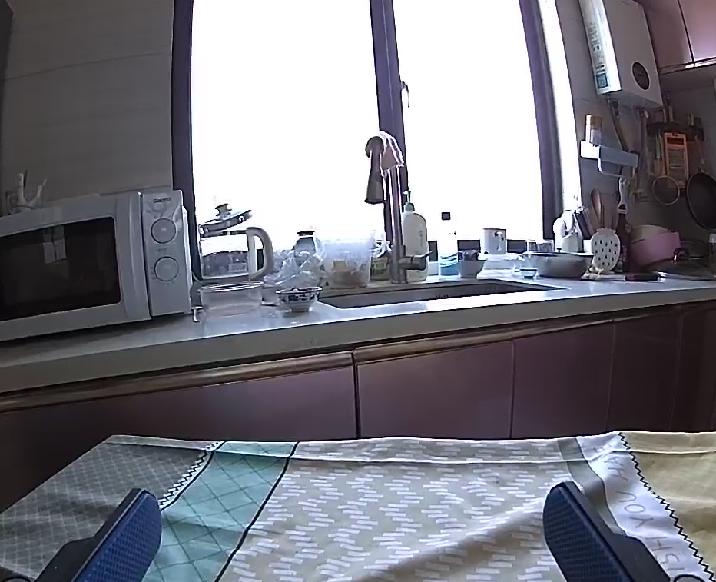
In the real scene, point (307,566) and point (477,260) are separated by 1278 mm, point to point.
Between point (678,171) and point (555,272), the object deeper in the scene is point (678,171).
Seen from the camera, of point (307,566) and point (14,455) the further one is point (14,455).
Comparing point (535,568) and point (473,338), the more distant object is point (473,338).
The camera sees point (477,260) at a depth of 1458 mm.
